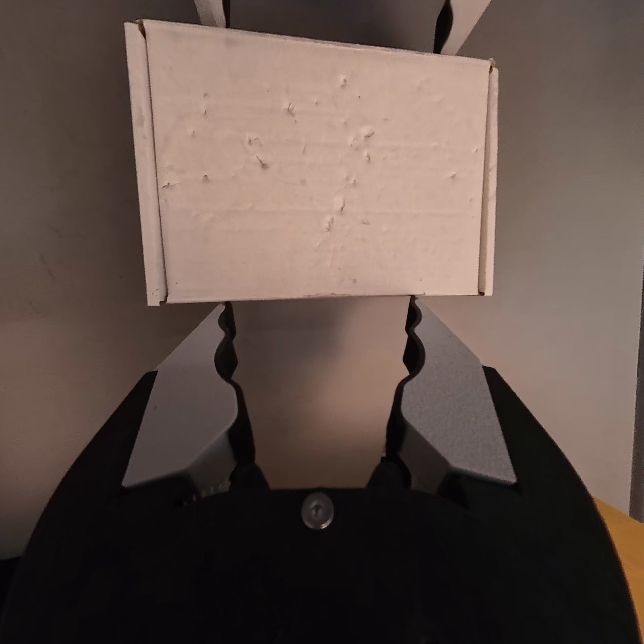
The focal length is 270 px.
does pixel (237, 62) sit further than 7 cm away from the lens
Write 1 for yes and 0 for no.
1
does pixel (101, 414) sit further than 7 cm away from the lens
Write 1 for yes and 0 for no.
1
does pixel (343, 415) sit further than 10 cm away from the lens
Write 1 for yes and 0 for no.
1
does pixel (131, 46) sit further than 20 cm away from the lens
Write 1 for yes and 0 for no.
0
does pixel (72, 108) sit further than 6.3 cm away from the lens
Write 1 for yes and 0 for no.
1
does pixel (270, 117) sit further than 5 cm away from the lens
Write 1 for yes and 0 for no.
1
